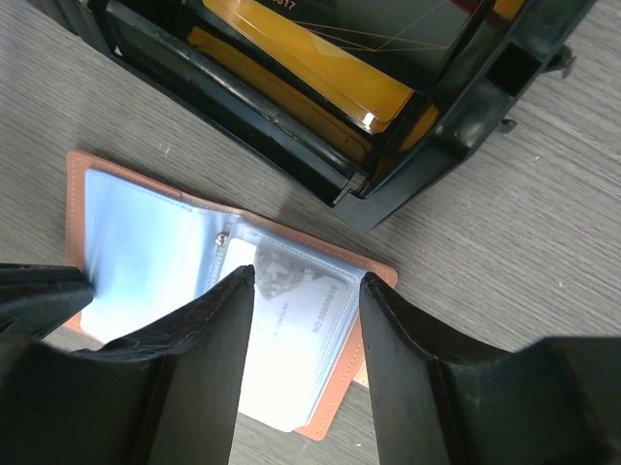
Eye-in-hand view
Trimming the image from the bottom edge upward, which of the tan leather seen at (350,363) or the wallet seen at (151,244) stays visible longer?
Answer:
The wallet
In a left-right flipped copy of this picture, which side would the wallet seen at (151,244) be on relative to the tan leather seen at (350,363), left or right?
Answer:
Right
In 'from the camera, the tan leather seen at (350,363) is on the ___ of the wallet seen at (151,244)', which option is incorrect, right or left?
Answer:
Left
